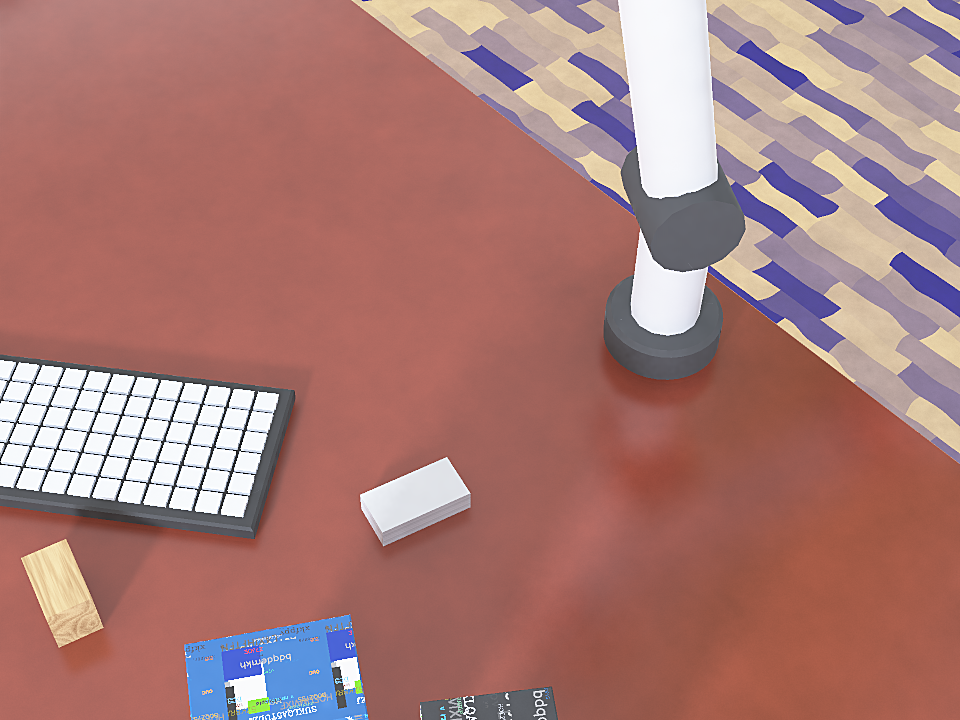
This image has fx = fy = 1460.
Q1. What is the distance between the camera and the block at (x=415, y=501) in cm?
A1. 104.6 centimeters

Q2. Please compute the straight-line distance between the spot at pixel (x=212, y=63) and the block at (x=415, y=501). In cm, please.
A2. 55.3 centimeters

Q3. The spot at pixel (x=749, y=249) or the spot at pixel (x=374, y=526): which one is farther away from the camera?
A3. the spot at pixel (x=749, y=249)

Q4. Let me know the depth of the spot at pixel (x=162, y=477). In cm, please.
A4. 106.0 centimeters

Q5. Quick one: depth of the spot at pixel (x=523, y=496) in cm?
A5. 107.1 centimeters

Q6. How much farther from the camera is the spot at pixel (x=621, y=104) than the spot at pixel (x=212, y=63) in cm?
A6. 132.2 centimeters

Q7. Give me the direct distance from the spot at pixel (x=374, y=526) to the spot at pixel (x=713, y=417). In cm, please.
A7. 27.6 centimeters

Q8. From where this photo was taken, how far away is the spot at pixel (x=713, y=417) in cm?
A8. 111.9 centimeters

